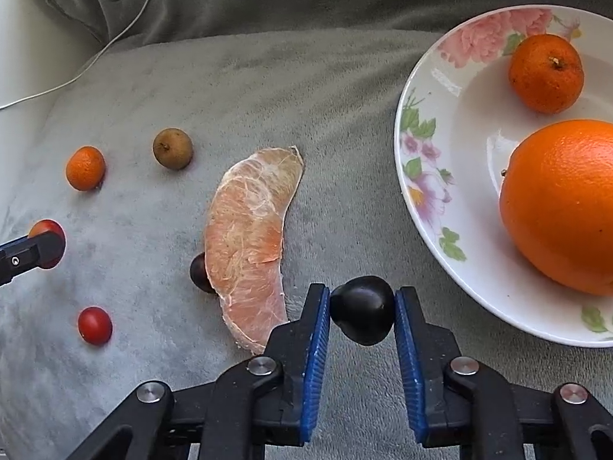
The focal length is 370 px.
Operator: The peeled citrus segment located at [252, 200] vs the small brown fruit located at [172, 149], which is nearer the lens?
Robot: The peeled citrus segment is nearer the lens.
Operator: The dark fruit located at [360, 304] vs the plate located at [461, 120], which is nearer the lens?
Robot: The dark fruit is nearer the lens.
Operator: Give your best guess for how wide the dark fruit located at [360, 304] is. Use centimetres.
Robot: About 2.2 cm, judging by the image.
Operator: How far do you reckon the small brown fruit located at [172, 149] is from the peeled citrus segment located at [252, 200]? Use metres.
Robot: Roughly 0.084 m.
